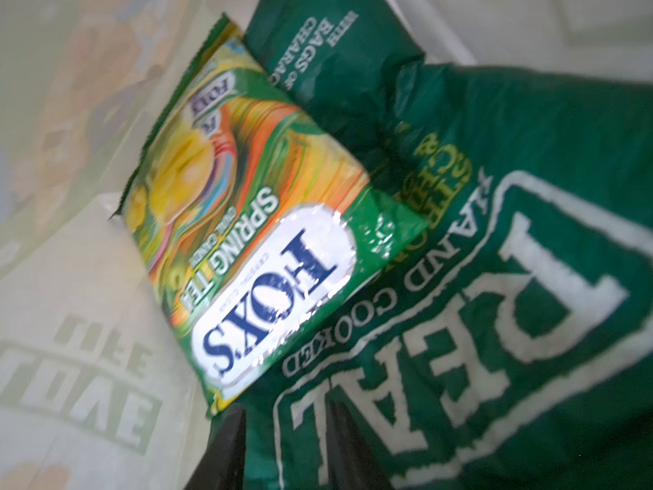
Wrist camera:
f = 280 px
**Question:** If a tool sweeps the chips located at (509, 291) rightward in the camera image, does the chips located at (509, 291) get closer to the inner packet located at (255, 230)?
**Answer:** no

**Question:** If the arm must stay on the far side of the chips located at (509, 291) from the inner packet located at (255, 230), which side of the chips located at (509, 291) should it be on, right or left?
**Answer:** right

